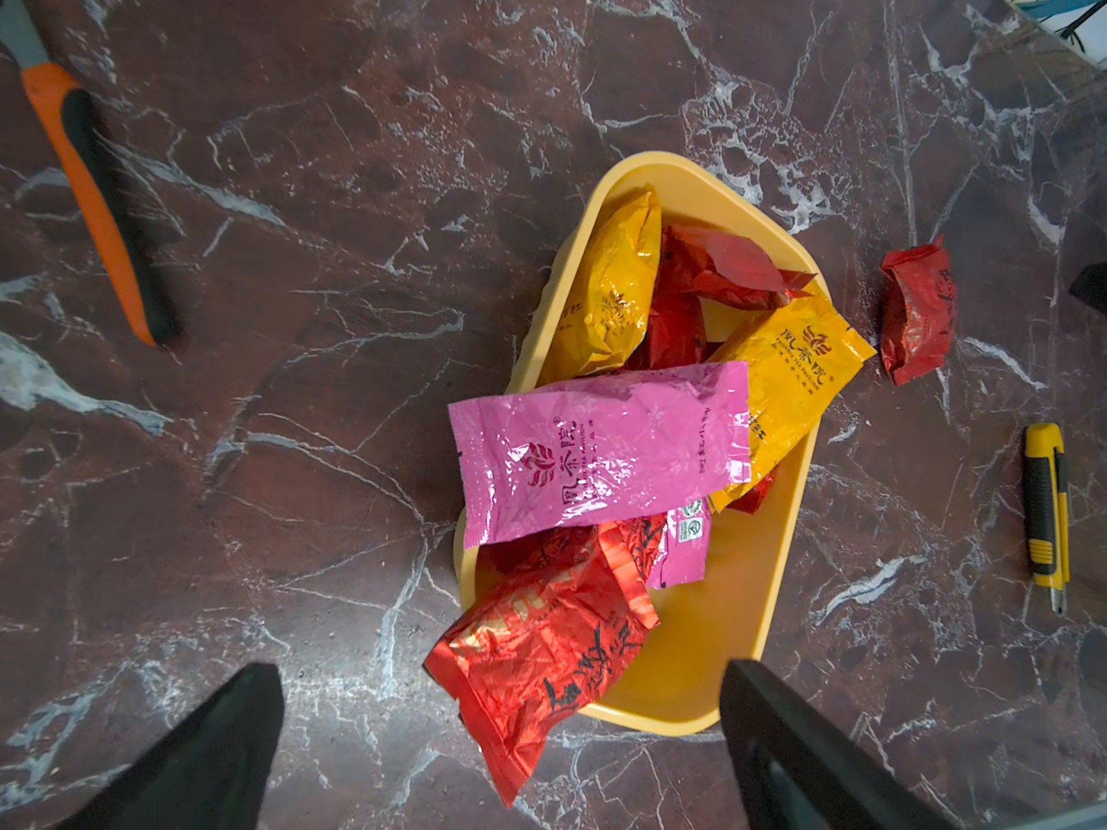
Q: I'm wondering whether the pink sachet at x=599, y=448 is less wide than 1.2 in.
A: No
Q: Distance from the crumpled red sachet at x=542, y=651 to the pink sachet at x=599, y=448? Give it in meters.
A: Roughly 0.071 m in a straight line.
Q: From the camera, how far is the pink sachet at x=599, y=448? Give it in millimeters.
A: Close to 176 mm.
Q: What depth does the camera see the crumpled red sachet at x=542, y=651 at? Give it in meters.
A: About 0.167 m from the camera.
